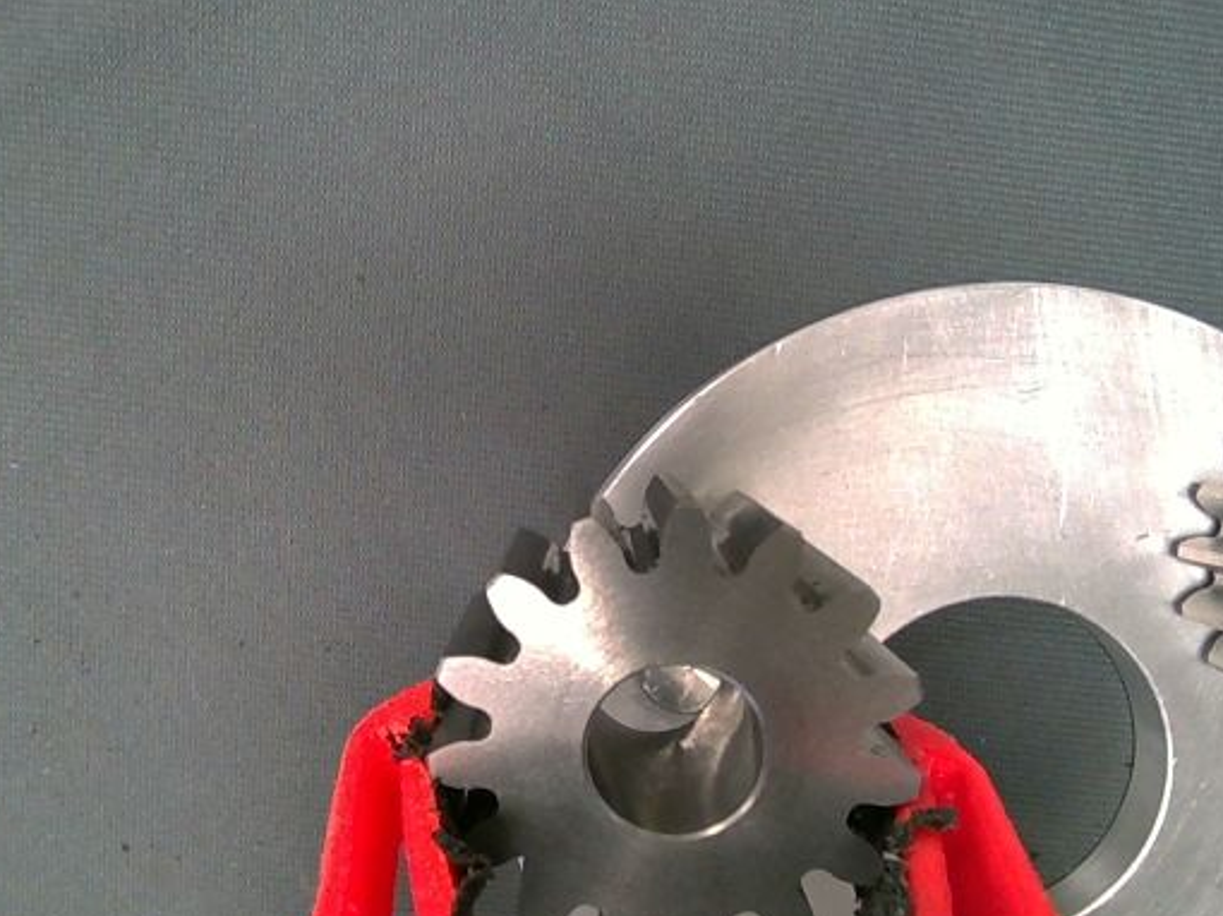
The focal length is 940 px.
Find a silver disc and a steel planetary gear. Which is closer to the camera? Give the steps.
Silver disc: at (972, 442), depth ≈ 11.9 cm
Steel planetary gear: at (713, 718), depth ≈ 9.2 cm
Comparison: 9.2 < 11.9
Answer: steel planetary gear
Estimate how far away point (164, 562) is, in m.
0.130
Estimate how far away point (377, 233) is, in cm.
12.7
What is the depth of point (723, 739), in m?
0.088
